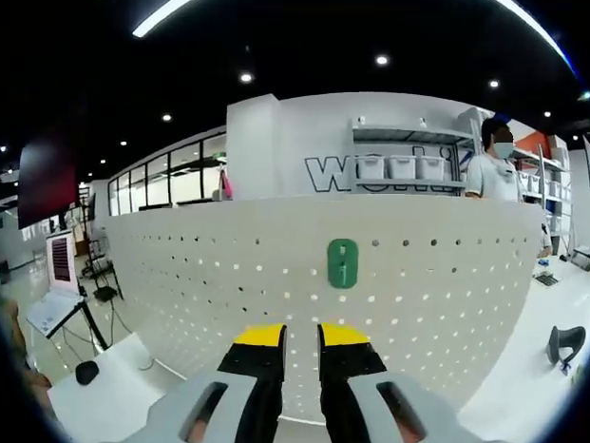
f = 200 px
- Which is farther from the spot the photo was taken from, the pegboard at x=232, y=280 or the spot at x=421, y=154?
A: the pegboard at x=232, y=280 B: the spot at x=421, y=154
- B
- Not the pixel distance, the real one: how far is the spot at x=260, y=181 from the pegboard at x=232, y=280?
A: 2436 mm B: 1421 mm
- A
- Need to know the nearer one: the spot at x=147, y=173 or the spot at x=240, y=281.
A: the spot at x=240, y=281 B: the spot at x=147, y=173
- A
- How far into the scene is the spot at x=294, y=328, counting from the camera?
A: 92 mm B: 380 mm C: 187 mm
- C
- Depth-wise, the spot at x=216, y=223 or the spot at x=412, y=98: which comes first?
A: the spot at x=216, y=223 B: the spot at x=412, y=98
- A
- Depth to the spot at x=260, y=181, please.
A: 2534 mm B: 4407 mm C: 1457 mm D: 837 mm
- A
